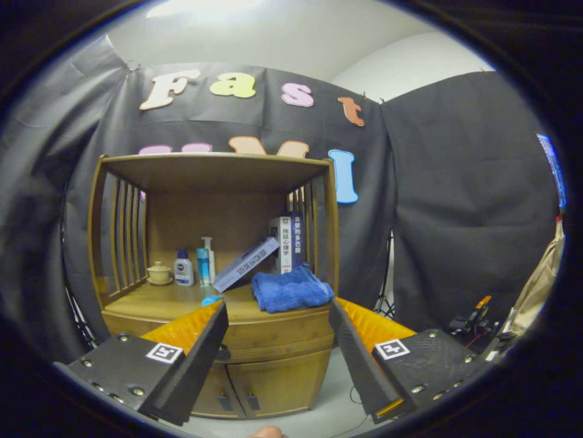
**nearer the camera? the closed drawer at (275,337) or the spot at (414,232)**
closed drawer at (275,337)

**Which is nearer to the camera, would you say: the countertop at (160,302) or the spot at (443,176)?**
countertop at (160,302)

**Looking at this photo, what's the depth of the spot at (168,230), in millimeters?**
625

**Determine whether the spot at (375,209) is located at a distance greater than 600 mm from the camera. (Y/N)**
Y

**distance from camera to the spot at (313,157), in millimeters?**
875

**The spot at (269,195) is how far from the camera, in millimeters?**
770

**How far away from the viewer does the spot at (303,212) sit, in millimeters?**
604

